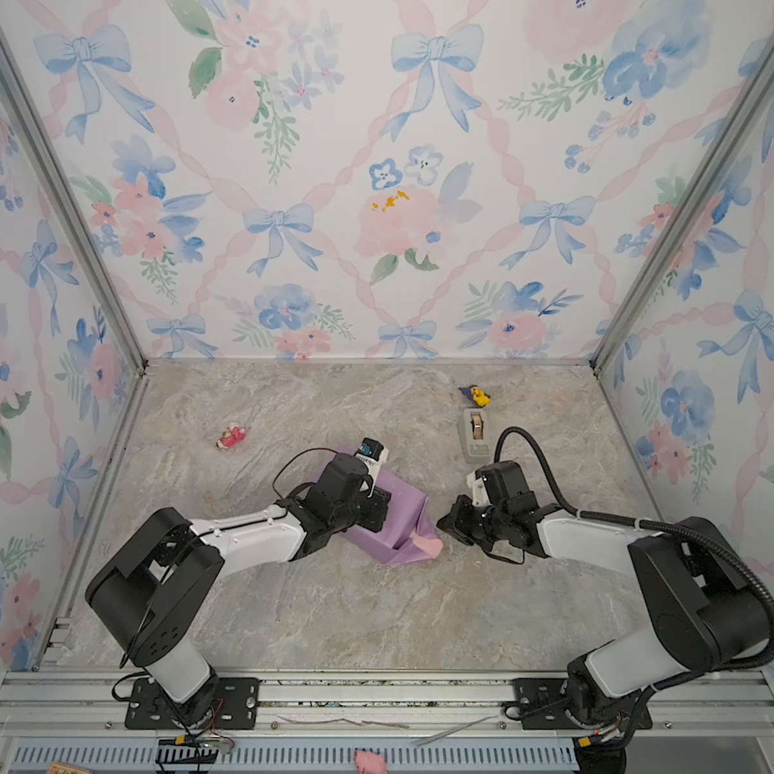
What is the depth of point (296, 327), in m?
1.21
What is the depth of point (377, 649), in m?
0.81
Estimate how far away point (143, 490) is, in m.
1.01
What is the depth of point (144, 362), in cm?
126.8
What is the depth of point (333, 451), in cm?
78.6
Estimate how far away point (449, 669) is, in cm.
79.7
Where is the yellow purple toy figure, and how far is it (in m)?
(480, 398), 1.145 m
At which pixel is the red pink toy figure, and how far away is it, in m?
(235, 434), 1.066 m
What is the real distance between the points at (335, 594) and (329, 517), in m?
0.24
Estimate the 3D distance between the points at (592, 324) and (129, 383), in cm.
119.8
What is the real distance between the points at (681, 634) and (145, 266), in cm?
111.4
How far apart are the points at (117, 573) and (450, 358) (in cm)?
101.3
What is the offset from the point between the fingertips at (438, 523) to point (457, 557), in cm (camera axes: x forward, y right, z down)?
-2.9, 3.0, 5.8
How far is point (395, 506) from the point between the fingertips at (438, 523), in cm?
10.9
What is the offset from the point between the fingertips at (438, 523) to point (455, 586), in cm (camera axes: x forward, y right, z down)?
-6.3, 1.7, 10.1
